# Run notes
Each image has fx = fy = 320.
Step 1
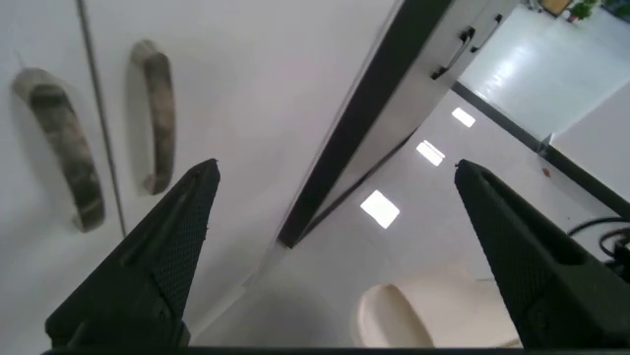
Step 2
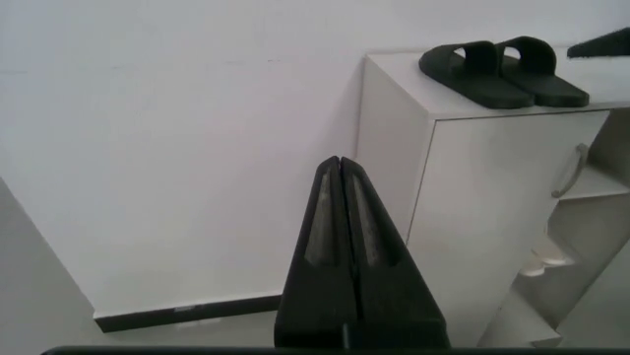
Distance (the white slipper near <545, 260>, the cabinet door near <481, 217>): 23.9 centimetres
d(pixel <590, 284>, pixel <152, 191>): 69.3 centimetres
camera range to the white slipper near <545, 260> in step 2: 49.0 centimetres
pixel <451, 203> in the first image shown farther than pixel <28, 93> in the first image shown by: 100.3 centimetres
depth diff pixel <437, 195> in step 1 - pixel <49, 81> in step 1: 99.6 centimetres
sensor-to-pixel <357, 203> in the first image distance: 97.4 centimetres
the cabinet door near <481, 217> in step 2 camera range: 35.0 centimetres
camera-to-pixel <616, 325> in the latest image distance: 47.9 centimetres
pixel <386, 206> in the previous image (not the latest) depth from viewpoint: 100.4 centimetres
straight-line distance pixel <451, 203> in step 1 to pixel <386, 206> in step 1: 27.1 centimetres
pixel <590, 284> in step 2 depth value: 49.6 centimetres
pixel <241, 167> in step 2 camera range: 48.3 centimetres
